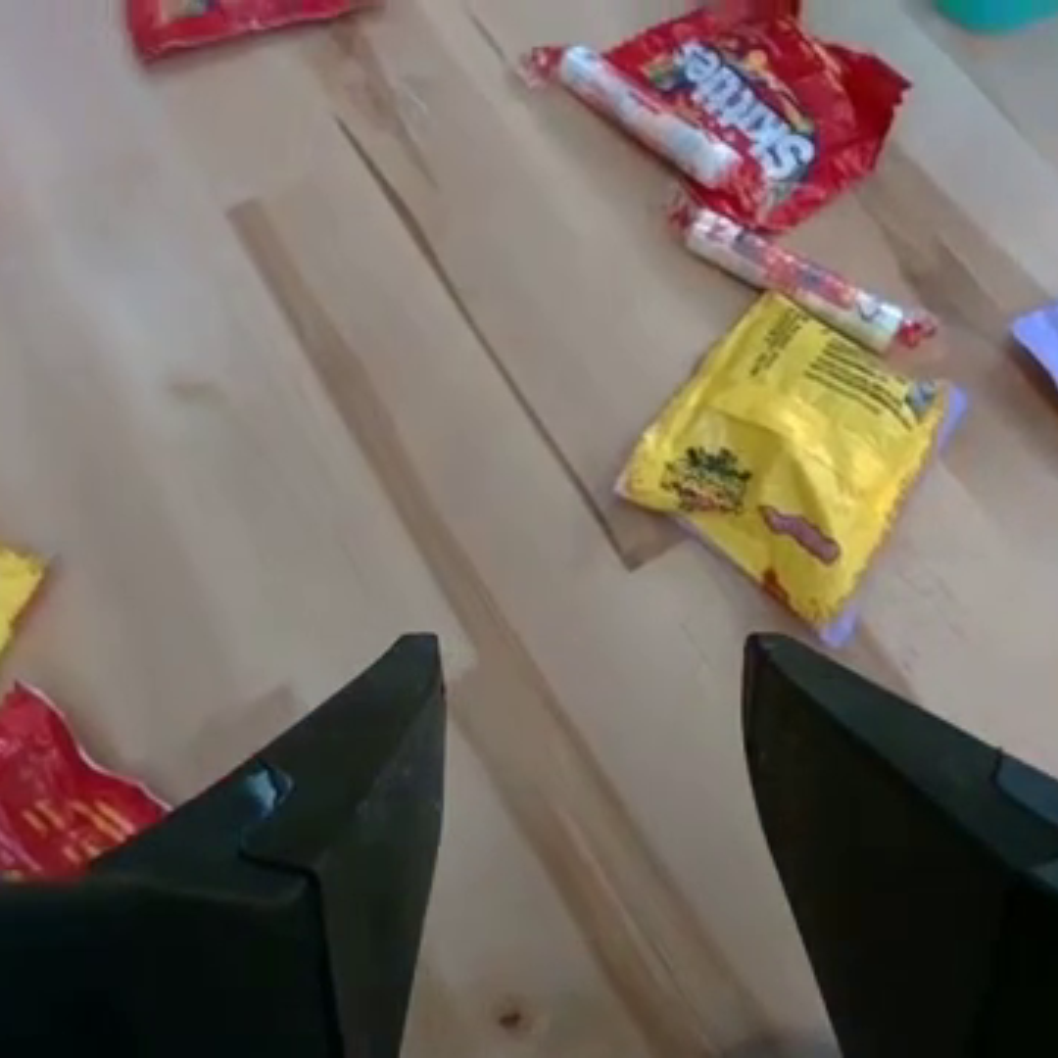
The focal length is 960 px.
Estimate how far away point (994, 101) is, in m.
0.290
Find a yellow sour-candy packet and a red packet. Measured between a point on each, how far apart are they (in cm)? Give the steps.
Yellow sour-candy packet: at (789, 445), depth ≈ 23.3 cm
Red packet: at (24, 809), depth ≈ 22.0 cm
Gap across the image ≈ 19.9 cm
Depth gap = 23.3 − 22.0 = 1.3 cm
Distance = √(gap across the image² + depth gap²) = √(19.9² + 1.3²) = 19.9 cm
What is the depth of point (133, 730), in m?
0.233
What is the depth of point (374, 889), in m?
0.070
